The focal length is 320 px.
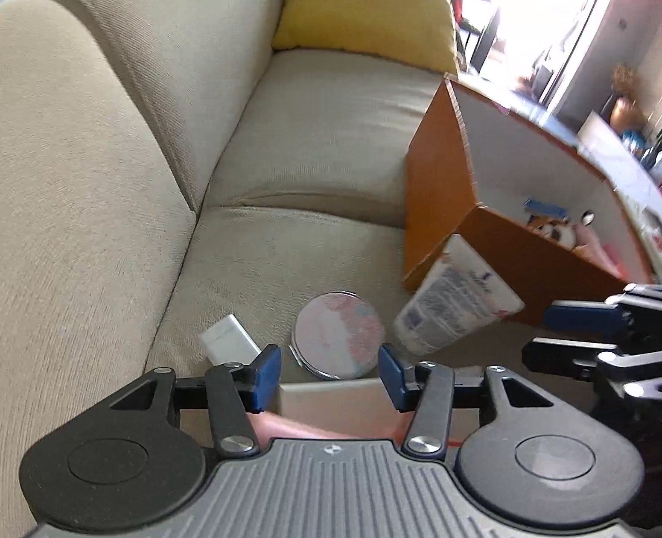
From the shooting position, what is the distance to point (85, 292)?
165 millimetres

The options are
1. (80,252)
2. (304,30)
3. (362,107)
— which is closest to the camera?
(80,252)

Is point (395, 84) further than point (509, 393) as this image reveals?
Yes

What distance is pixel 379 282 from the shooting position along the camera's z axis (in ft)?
0.867

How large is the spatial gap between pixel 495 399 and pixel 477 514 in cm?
4.2

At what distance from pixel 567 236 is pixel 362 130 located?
267 mm

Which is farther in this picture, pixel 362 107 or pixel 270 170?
pixel 362 107

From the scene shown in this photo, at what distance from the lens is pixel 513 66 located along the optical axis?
228.8 centimetres

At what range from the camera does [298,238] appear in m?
0.277

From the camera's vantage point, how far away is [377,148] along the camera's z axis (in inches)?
13.52

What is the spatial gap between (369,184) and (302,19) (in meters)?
0.502

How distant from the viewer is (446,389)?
83 mm

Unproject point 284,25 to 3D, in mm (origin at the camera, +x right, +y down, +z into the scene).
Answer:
(-98, -512, 520)

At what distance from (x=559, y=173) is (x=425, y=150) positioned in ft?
0.651

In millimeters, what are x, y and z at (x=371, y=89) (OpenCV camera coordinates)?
(63, -286, 445)

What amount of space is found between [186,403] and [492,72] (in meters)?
3.061

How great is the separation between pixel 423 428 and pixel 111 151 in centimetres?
26.3

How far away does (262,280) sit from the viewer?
25.2cm

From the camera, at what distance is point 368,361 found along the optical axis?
20.8cm

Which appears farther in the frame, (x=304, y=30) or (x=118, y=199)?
(x=304, y=30)

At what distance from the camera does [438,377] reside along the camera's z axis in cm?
9.2

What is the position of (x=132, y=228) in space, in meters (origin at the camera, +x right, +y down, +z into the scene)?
(-0.161, -0.034, 0.219)

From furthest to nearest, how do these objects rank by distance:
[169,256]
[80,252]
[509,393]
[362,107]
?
[362,107], [169,256], [80,252], [509,393]
